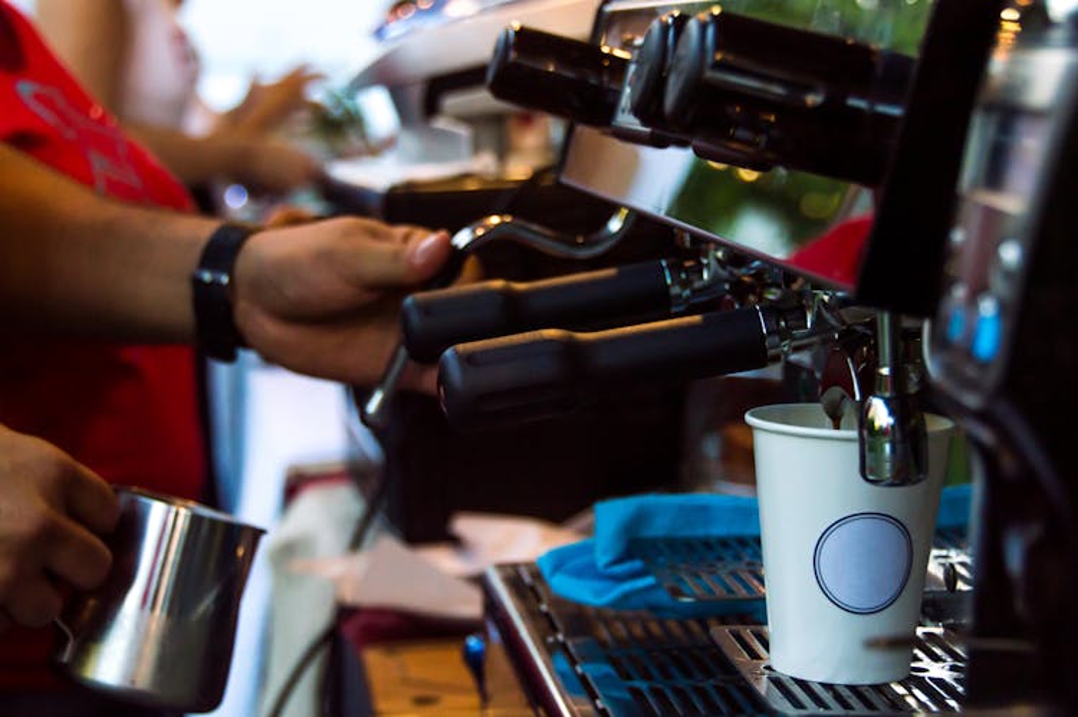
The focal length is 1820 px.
From the lens, the white paper cup is about 0.649 m away.
distance from the white paper cup at (840, 548) to the black wristwatch at (219, 292) is roughly 0.414 m
From the blue cloth at (667, 519) to the machine lever at (594, 365) it is 0.230 m.
The range from the camera to the blue cloth is 0.817 m.
The depth of the black wristwatch is 0.943 m.
The real-world distance between the point at (523, 306) and the point at (22, 51) is approximately 0.438 m.
The point at (523, 306) has a depth from the camera of 0.705 m.
